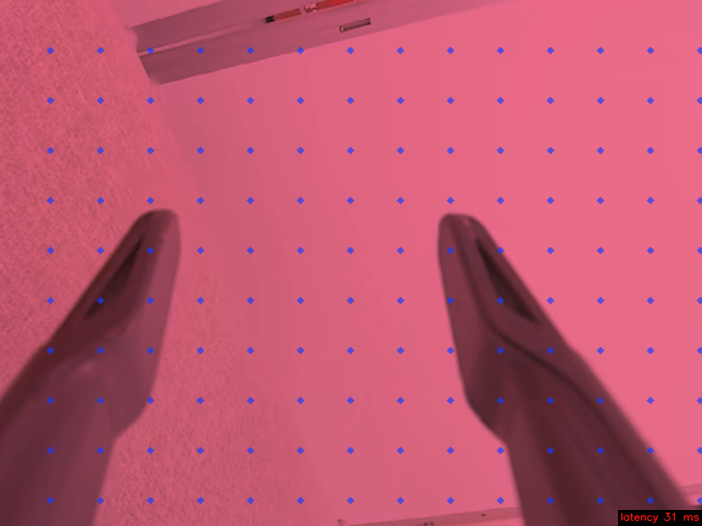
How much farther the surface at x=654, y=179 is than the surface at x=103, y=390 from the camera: 747 millimeters.
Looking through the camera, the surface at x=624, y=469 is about 70 millimeters away.
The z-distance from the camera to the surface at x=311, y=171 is 812 millimeters.
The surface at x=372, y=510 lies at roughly 1237 millimeters from the camera.
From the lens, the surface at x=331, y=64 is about 730 millimeters away.
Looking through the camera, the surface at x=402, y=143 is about 789 millimeters away.
